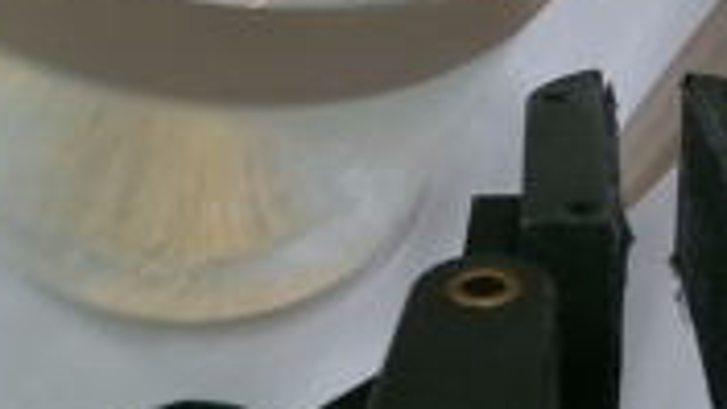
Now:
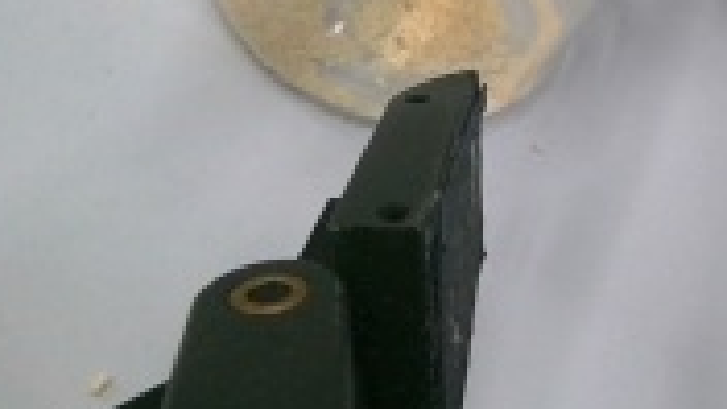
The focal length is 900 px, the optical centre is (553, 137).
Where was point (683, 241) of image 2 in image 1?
hidden
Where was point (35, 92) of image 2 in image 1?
out of view
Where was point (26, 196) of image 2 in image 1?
out of view
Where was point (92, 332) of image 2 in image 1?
out of view
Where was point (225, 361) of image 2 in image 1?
on the gripper
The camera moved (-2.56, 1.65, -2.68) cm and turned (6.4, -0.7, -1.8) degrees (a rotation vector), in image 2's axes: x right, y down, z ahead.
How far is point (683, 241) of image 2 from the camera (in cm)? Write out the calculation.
Same point in image 1: hidden, so can't triangulate
Depth by eye ≈ 19.2 cm
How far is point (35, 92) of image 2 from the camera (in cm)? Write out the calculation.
Same point in image 1: out of view, so can't triangulate
Depth by eye ≈ 15.6 cm
